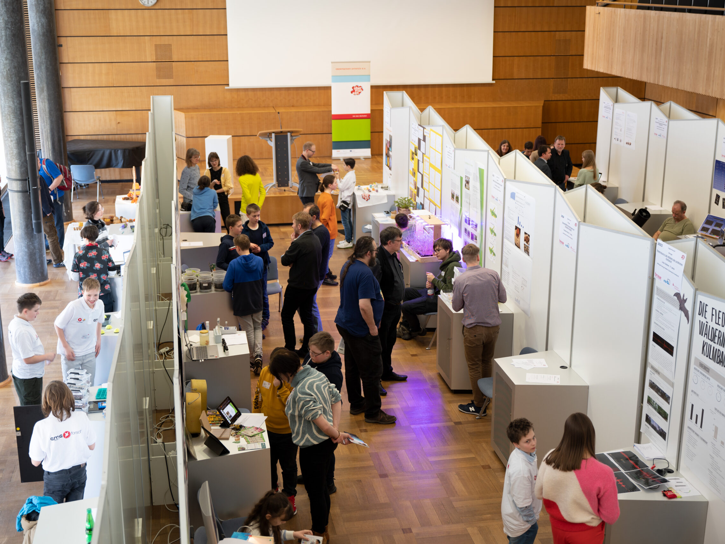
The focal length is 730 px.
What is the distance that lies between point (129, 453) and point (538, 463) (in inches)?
130

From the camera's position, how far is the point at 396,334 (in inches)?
279

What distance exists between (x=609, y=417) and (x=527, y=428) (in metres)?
1.46

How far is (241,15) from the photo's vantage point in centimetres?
1530

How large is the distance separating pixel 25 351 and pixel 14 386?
1129mm

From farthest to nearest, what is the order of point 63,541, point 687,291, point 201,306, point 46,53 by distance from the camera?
point 46,53 → point 201,306 → point 687,291 → point 63,541

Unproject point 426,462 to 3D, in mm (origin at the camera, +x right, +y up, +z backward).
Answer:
(501, -1494, -5721)

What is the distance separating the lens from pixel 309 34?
15.6m

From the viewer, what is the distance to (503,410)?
559 centimetres

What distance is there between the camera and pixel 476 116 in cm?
1596

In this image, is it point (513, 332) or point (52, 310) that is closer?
point (513, 332)

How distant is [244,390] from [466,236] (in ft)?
12.0

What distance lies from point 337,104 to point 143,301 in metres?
9.15

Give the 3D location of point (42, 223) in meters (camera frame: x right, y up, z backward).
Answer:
(-4.46, 0.68, -10.18)

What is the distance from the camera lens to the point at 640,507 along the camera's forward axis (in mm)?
4129

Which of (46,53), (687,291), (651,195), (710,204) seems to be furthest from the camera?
(46,53)

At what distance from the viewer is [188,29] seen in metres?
15.3

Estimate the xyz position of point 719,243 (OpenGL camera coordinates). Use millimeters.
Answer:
(3979, 313, -8108)

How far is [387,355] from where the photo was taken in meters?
6.97

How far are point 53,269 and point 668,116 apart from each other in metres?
9.07

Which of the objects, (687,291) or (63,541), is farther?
(687,291)

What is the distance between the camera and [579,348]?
5543 mm
